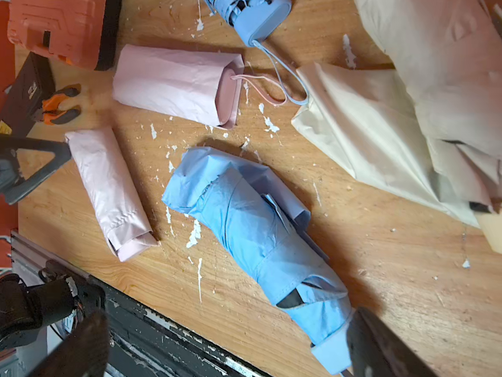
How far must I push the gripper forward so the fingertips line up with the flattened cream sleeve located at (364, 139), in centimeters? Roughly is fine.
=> 14 cm.
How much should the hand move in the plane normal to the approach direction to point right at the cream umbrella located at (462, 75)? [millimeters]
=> Right by 123 mm / up by 55 mm.
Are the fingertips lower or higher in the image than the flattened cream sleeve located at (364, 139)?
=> Lower.
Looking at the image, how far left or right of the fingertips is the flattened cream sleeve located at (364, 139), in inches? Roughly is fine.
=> Right by 4 in.
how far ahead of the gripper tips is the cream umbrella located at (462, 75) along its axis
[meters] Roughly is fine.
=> 0.10 m.
